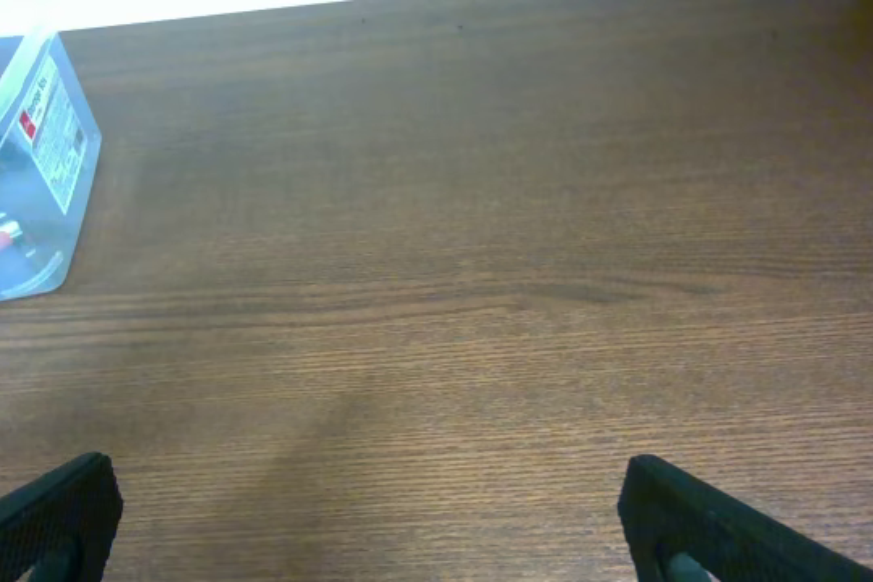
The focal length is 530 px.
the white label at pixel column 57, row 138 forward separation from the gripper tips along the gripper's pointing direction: 9.5in
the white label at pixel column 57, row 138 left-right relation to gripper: left
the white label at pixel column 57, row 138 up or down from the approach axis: up
